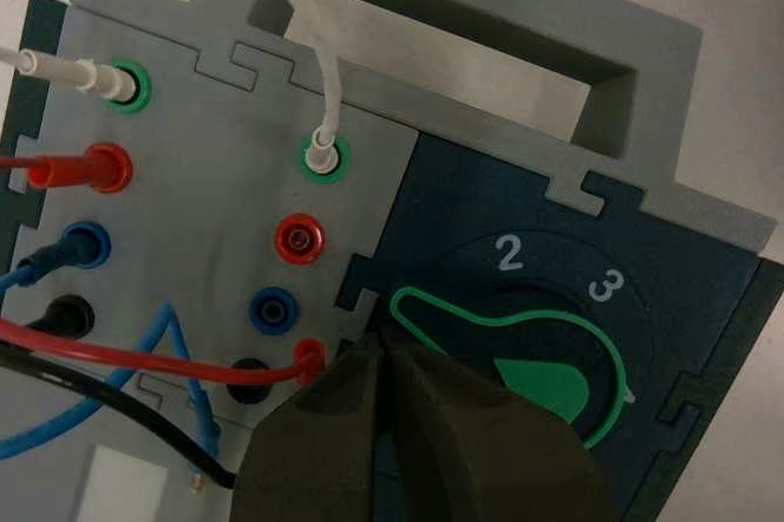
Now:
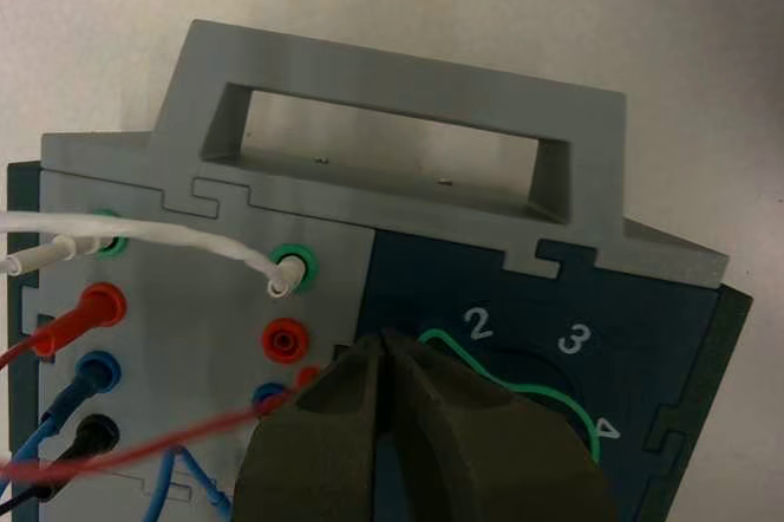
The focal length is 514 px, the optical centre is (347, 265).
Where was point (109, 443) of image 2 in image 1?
[82, 328]
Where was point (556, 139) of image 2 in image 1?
[623, 66]
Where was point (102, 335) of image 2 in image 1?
[99, 202]
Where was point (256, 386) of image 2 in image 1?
[259, 289]
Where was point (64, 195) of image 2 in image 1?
[87, 40]
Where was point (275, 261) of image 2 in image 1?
[307, 146]
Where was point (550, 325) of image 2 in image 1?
[584, 266]
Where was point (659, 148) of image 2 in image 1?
[690, 143]
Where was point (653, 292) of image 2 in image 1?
[695, 247]
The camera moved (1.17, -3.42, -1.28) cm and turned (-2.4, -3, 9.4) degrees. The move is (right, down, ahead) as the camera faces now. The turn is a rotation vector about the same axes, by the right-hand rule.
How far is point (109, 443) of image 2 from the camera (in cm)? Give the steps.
Match in image 1: (82, 328)
Lens distortion: small
With the camera's turn undone = (82, 328) rotated by (2.4, 3, -9.4) degrees = (128, 344)
Shift in y = 344 − 443 = -99 px
Pixels from centre = 344 − 265 = 79 px
Depth = (focal length × move down − pixels from centre × move ahead) ÷ shift = (514 × (-3.42) − 79 × (-1.28)) ÷ (-99) = (-1757.88 − (-101.12)) ÷ (-99) = -1656.76 ÷ (-99) = 16.7 cm
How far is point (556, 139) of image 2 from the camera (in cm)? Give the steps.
Match in image 1: (623, 66)
Lens distortion: small
With the camera's turn undone = (623, 66) rotated by (2.4, 3, -9.4) degrees = (624, -12)
Shift in y = -12 − 139 = -151 px
Pixels from centre = -12 − 265 = -277 px
Depth = (focal length × move down − pixels from centre × move ahead) ÷ shift = (514 × (-3.42) − (-277) × (-1.28)) ÷ (-151) = (-1757.88 − 354.56) ÷ (-151) = -2112.44 ÷ (-151) = 14.0 cm
